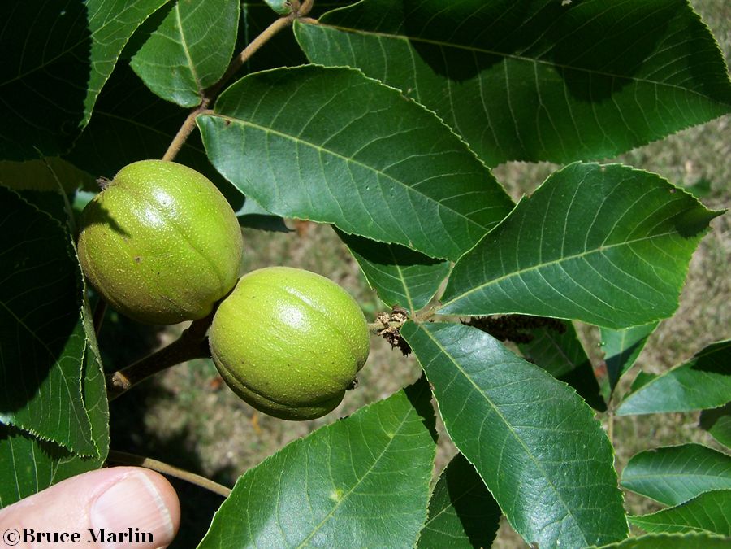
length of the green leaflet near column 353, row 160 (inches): 3.1
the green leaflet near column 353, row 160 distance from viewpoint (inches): 10.1
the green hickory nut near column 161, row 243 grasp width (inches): 1.5
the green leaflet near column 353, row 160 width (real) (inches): 1.5
